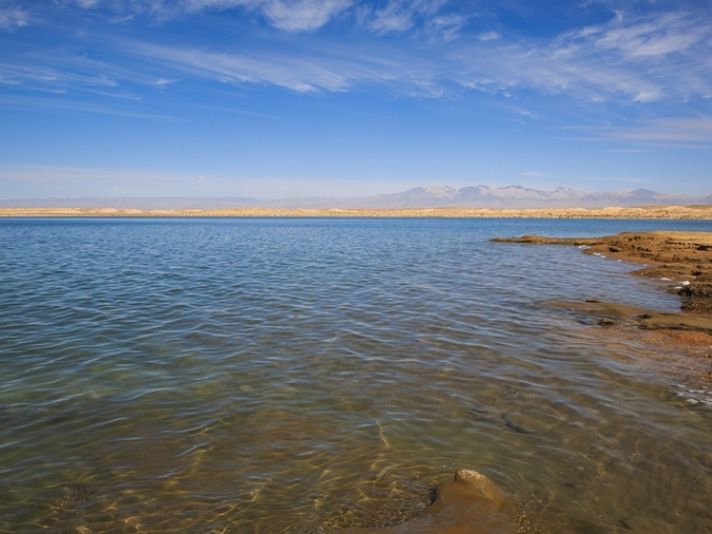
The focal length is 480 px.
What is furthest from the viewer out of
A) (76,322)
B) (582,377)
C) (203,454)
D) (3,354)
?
(76,322)

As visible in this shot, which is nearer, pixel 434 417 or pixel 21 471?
pixel 21 471

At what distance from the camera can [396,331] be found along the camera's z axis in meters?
11.2

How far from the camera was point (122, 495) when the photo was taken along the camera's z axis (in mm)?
5054

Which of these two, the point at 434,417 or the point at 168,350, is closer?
the point at 434,417

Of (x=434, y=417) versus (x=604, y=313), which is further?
(x=604, y=313)

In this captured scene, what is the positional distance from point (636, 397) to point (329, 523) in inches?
207

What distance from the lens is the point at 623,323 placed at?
11.6 meters

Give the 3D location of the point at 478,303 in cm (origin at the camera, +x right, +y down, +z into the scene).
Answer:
(379, 113, 1448)

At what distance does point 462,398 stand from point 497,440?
1340 millimetres

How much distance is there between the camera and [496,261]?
27784 mm

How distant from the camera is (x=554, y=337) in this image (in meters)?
10.4

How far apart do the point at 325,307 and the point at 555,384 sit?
7.68 meters

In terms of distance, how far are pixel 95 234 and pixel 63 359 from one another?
2245 inches

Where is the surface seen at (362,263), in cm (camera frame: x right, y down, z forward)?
(40, -19, 2673)

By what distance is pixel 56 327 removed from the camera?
1169cm

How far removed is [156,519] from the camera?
4.64 metres

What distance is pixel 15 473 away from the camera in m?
5.51

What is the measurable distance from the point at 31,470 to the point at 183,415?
1786mm

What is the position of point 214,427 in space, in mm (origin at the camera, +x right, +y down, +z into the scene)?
(-1866, 2145, 6489)

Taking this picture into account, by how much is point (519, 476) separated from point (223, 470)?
3296mm

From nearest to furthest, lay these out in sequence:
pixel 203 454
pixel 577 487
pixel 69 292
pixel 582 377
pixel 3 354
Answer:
1. pixel 577 487
2. pixel 203 454
3. pixel 582 377
4. pixel 3 354
5. pixel 69 292

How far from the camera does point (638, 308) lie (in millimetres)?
13242
